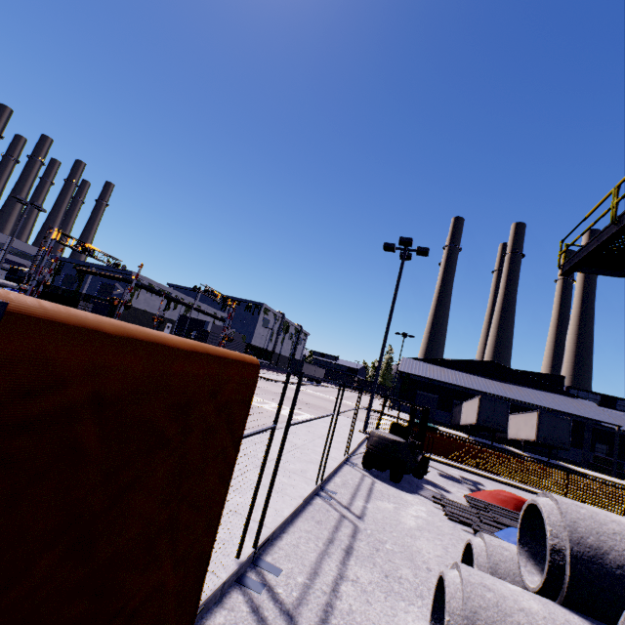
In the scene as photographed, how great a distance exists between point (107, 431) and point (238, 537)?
136 inches

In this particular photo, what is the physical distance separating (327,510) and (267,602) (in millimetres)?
2744

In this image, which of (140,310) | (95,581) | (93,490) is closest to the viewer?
(93,490)

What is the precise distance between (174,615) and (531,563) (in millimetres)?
3666

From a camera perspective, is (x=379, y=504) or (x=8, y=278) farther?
(x=8, y=278)

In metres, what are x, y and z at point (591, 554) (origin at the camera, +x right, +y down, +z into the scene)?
(2.47, 2.14, 2.76)

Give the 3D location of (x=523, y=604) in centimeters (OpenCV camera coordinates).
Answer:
(176, 244, 261)

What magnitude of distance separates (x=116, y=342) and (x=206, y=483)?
1.34m

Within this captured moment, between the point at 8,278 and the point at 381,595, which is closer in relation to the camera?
the point at 381,595

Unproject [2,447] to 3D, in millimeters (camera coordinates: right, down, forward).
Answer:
(-918, 400, 925)

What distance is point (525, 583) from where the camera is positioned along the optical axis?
3.20 meters

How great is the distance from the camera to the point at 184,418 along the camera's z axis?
1.73 m

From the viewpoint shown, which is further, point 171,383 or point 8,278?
point 8,278

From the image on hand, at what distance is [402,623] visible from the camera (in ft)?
11.1

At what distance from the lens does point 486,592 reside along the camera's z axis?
2664 millimetres

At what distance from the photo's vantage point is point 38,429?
1012 millimetres

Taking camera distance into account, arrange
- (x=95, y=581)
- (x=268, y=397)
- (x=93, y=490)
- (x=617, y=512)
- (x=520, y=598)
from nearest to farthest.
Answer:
1. (x=93, y=490)
2. (x=95, y=581)
3. (x=520, y=598)
4. (x=617, y=512)
5. (x=268, y=397)

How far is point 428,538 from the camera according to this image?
5.69 meters

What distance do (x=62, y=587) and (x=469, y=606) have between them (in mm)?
2941

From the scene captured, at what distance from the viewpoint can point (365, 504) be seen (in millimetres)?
6504

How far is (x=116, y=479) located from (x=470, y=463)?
16.2 metres

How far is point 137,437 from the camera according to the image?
1429 millimetres

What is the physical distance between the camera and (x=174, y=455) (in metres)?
1.71
